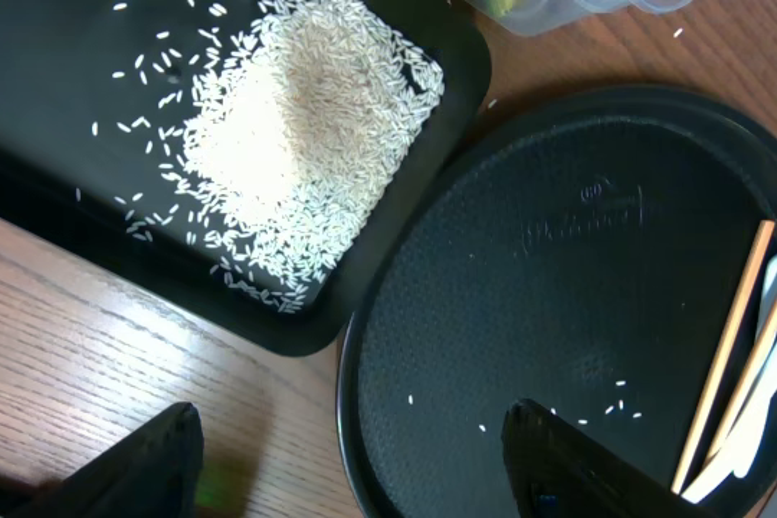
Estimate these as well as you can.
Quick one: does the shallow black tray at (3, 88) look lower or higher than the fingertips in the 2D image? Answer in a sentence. In the 2D image, the shallow black tray at (3, 88) appears higher than the fingertips.
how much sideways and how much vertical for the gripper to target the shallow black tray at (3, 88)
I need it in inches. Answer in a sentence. You point straight at the shallow black tray at (3, 88) after moving 6.6 inches left and 1.9 inches up.
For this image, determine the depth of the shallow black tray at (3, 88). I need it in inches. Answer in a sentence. The scene depth at the shallow black tray at (3, 88) is 8.7 inches.
